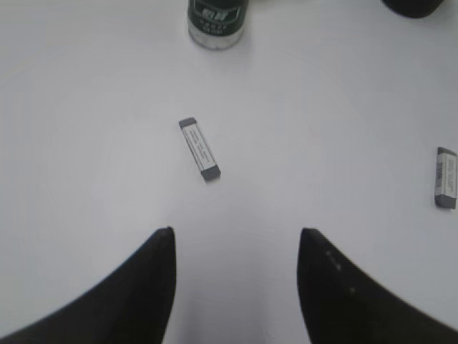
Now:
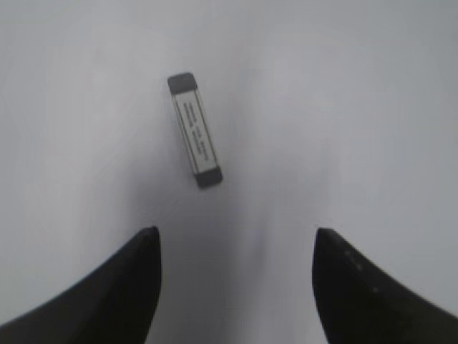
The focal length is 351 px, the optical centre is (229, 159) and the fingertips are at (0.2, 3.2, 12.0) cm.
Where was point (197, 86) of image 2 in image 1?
[197, 121]
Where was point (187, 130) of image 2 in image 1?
[193, 145]
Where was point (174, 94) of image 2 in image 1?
[182, 127]
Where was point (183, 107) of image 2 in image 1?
[190, 133]
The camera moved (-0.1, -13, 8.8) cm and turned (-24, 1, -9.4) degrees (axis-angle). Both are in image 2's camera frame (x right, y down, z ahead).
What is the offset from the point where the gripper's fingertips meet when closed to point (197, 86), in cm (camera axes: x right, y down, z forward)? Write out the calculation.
Same point in image 1: (197, 121)
Lens distortion: small
With the camera's turn undone = (197, 121) rotated by (24, -1, 9.4) degrees = (206, -51)
Parallax in y = -51 − 86 = -137 px
Pixels from centre = -51 − 159 = -210 px
Depth = (focal length × move down − pixels from centre × move ahead) ÷ parallax = (351 × (-13) − (-210) × 8.8) ÷ (-137) = (-4563 − (-1848)) ÷ (-137) = -2715 ÷ (-137) = 19.8 cm
Right of the camera = (x − centre x) × depth ÷ focal length = (197 − 229) × 19.8 ÷ 351 = -1.8 cm
Down from the camera = (y − centre y) × depth ÷ focal length = (86 − 159) × 19.8 ÷ 351 = -4.1 cm
Offset = (right, down, depth) − fingertips = (-1.8, -4.1, 19.8) − (0.2, 3.2, 12.0) = (-2.0, -7.3, 7.8) cm
Would closing now pinch that exact spot? no
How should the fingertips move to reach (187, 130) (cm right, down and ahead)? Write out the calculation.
Same point in image 1: (193, 145)
Lens distortion: small
With the camera's turn undone = (193, 145) rotated by (24, -1, 9.4) degrees = (198, -21)
Parallax in y = -21 − 130 = -151 px
Pixels from centre = -21 − 159 = -180 px
Depth = (focal length × move down − pixels from centre × move ahead) ÷ parallax = (351 × (-13) − (-180) × 8.8) ÷ (-151) = (-4563 − (-1584)) ÷ (-151) = -2979 ÷ (-151) = 19.7 cm
Right of the camera = (x − centre x) × depth ÷ focal length = (187 − 229) × 19.7 ÷ 351 = -2.4 cm
Down from the camera = (y − centre y) × depth ÷ focal length = (130 − 159) × 19.7 ÷ 351 = -1.6 cm
Offset = (right, down, depth) − fingertips = (-2.4, -1.6, 19.7) − (0.2, 3.2, 12.0) = (-2.6, -4.8, 7.7) cm
Would closing now pinch that exact spot? no
